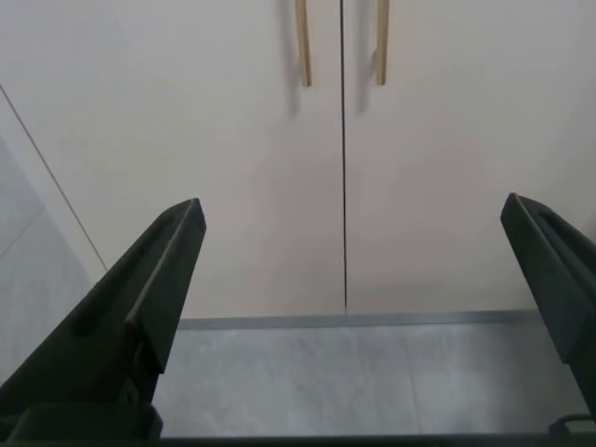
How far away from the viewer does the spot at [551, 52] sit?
Approximately 42.8 cm.

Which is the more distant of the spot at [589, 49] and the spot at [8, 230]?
The spot at [8, 230].

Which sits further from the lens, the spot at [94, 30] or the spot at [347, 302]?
The spot at [347, 302].

